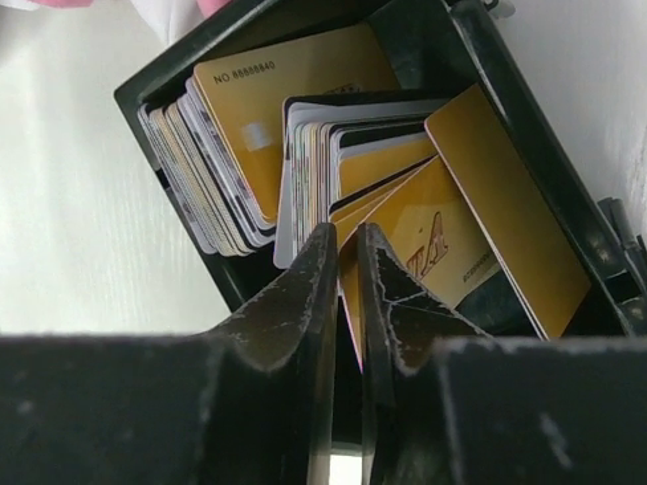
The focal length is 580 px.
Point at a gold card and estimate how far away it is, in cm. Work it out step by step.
Location: (501, 192)
Opposite edges: (450, 101), (570, 318)
Apparent span = sqrt((570 - 450)^2 + (318 - 101)^2) = 248 px
True span: about 8.1 cm
Depth = focal length * true span / apparent span = 580 * 8.1 / 248 = 18.9 cm
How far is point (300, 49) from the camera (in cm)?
20.7
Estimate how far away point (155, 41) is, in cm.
27.6
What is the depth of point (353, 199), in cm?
17.4
